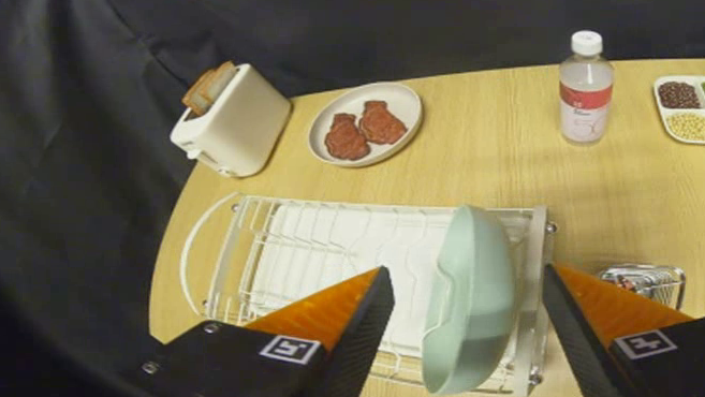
> What is the direct line distance between the spot at pixel (630,16) and the white toaster at (231,120)?
1: 67cm 2: 137cm
1: 67cm
> Compared with the white toaster at (231,120), is the spot at pixel (666,165) farther from the camera?
1: No 2: Yes
1: No
> Does the spot at pixel (534,185) sit beyond the 20cm mark from the camera?
1: No 2: Yes
2: Yes
> Which is at a greater distance from the camera, the spot at pixel (630,16) or the spot at pixel (276,121)?
1: the spot at pixel (276,121) 2: the spot at pixel (630,16)
1: the spot at pixel (276,121)
> For my depth test, please say which of the spot at pixel (233,178) and the spot at pixel (338,233) is the farther object.
1: the spot at pixel (233,178) 2: the spot at pixel (338,233)
1: the spot at pixel (233,178)
> what is distance of the spot at pixel (324,45) to the camera
1: 42cm 2: 61cm
2: 61cm
> If I drew a straight line from the spot at pixel (324,45) to the spot at pixel (233,178), how long would it be?
1: 5cm 2: 10cm 3: 18cm 4: 34cm
4: 34cm
